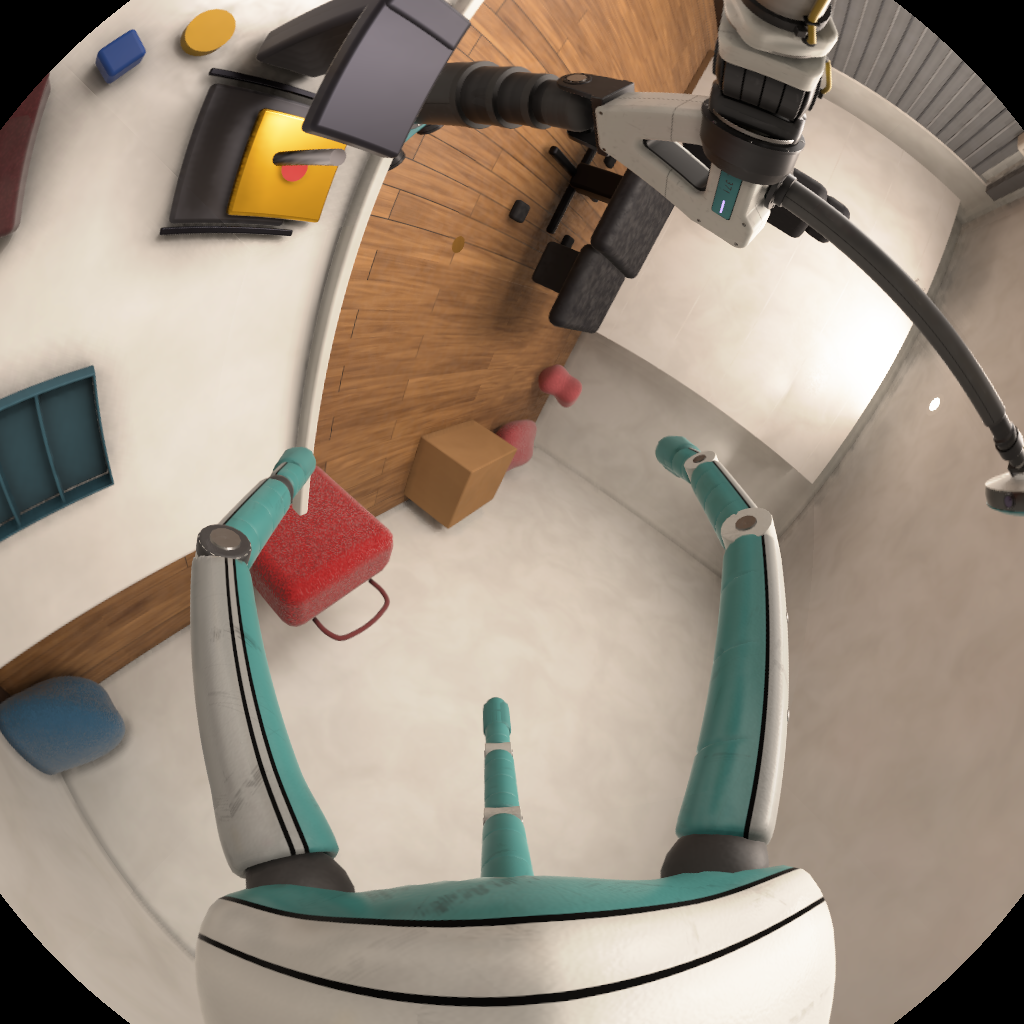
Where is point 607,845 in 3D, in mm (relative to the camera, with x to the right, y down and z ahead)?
(481, 1678, 1382)

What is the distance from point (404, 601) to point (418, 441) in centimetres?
102.5

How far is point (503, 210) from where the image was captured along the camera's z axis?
1.55 meters

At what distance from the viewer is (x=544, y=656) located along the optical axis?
2233mm

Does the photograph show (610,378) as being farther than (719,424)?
Yes

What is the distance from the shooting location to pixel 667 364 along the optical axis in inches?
112.31

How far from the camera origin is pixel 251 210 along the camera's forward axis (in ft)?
0.79

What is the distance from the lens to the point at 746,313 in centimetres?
237.0

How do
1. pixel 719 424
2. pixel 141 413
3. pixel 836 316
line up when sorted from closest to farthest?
pixel 141 413
pixel 836 316
pixel 719 424

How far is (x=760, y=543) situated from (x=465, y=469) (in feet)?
7.58

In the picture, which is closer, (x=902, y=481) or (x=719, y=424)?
(x=902, y=481)

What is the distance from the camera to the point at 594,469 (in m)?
4.23

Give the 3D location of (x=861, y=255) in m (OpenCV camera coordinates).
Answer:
(0.482, -0.354, 0.285)

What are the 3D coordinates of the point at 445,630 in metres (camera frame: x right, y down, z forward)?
(-0.378, 0.674, 2.099)

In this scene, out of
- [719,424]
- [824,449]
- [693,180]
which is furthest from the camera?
[719,424]

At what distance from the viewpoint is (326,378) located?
1429mm

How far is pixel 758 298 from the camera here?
89.39 inches

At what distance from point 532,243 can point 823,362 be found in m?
2.40

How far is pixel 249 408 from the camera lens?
433 millimetres

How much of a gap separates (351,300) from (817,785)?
3.08 m

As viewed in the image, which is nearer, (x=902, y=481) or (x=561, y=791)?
(x=561, y=791)

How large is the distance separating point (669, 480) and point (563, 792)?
3210 millimetres

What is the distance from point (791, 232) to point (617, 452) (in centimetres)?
284.9
